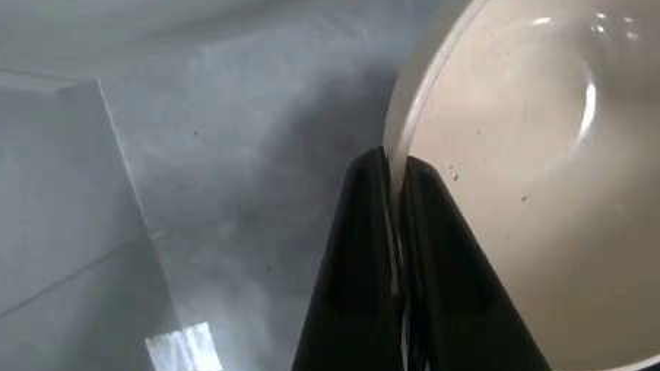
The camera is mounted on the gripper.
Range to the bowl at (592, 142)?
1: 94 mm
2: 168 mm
2
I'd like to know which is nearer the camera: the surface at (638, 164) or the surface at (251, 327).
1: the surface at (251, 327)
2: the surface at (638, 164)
2
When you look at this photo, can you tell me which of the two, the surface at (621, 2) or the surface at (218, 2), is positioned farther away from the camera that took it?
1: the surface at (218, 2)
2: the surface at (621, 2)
1
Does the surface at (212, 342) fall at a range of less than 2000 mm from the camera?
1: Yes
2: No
1
